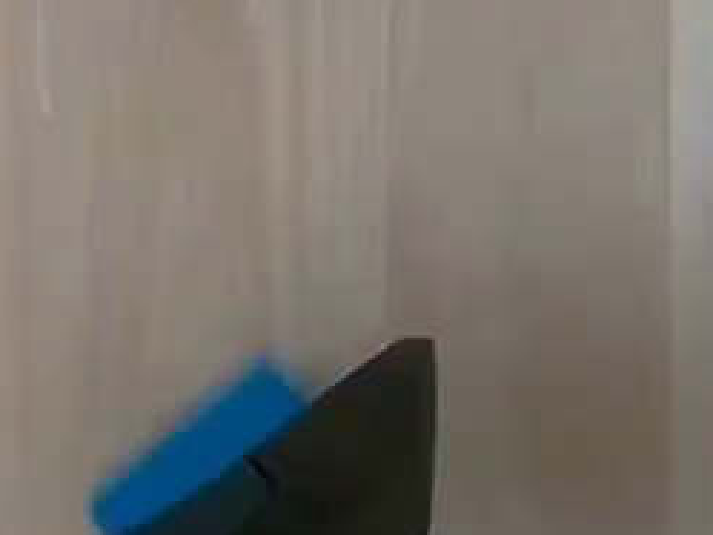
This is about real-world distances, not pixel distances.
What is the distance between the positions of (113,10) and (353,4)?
0.159 feet

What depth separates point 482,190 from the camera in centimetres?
15.1

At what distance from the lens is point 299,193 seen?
0.538 feet

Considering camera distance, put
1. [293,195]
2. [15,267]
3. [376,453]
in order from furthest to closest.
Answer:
[15,267], [293,195], [376,453]

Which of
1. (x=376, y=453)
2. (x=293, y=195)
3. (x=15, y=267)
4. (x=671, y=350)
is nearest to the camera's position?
(x=376, y=453)

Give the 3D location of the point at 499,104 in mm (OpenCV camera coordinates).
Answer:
(24, -27, 151)

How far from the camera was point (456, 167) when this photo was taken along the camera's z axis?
0.153 m

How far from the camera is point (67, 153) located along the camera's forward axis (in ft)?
0.598

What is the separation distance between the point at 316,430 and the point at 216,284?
9.0cm

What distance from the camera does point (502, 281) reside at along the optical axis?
0.150 metres

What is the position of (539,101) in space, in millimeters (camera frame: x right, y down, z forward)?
(30, -27, 148)

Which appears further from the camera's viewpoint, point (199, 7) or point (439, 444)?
point (199, 7)

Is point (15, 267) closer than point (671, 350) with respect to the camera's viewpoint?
No

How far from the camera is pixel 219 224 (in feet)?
0.556

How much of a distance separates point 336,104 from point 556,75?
0.039m

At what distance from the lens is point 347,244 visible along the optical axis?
6.30 inches

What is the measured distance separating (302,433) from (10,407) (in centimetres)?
11.9

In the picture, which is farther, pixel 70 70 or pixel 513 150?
pixel 70 70

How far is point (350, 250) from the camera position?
0.525 feet

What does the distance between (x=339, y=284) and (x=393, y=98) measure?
3.3cm

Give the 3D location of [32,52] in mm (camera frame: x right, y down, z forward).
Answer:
(-61, -41, 186)

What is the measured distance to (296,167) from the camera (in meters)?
0.164
